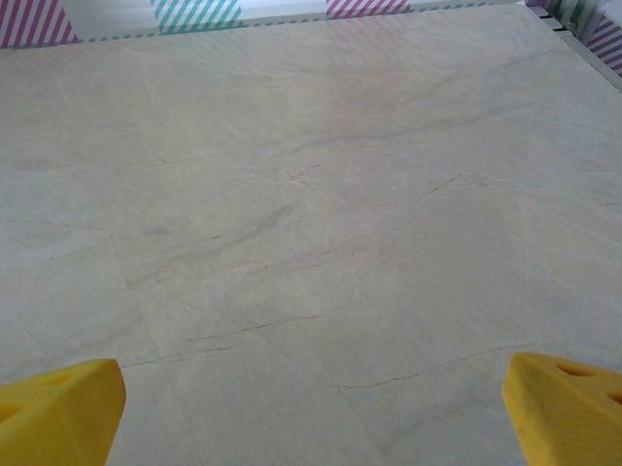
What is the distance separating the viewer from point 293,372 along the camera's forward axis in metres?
0.158

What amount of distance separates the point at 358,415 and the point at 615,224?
16.7 centimetres

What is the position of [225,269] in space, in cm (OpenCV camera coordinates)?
(-4.0, 1.8, 19.2)

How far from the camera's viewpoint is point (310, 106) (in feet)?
0.916

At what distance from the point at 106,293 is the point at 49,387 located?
0.121m

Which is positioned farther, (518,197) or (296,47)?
(296,47)

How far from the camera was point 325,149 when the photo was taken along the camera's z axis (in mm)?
247

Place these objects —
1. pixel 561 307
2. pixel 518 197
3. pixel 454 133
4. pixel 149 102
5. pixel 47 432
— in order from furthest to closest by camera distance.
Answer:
1. pixel 149 102
2. pixel 454 133
3. pixel 518 197
4. pixel 561 307
5. pixel 47 432

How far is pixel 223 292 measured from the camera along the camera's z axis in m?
0.184

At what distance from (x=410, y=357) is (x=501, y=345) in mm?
39

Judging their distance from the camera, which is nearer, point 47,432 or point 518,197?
point 47,432

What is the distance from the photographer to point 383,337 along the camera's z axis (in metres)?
0.165

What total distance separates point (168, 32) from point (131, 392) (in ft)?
1.244

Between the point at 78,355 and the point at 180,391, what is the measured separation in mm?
52

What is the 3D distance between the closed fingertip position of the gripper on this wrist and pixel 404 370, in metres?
0.077

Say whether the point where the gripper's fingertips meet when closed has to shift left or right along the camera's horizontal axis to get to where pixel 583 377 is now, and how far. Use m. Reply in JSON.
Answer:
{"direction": "right", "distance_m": 0.053}

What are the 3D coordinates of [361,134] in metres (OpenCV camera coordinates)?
(0.037, -0.067, 0.255)

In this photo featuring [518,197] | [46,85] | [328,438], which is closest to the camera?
[328,438]

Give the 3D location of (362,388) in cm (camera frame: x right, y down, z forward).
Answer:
(2.2, 6.2, 15.2)

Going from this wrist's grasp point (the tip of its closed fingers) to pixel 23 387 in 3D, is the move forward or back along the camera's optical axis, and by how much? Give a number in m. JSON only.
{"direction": "back", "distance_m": 0.017}

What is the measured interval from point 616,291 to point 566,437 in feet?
0.446

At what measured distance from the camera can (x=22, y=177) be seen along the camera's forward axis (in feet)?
0.809

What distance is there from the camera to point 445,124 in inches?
10.10

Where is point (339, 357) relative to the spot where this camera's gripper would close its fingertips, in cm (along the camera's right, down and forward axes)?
(1.2, 1.7, 6.8)

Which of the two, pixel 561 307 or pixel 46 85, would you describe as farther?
pixel 46 85

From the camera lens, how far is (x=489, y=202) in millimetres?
211

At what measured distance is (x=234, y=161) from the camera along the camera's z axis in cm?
24.5
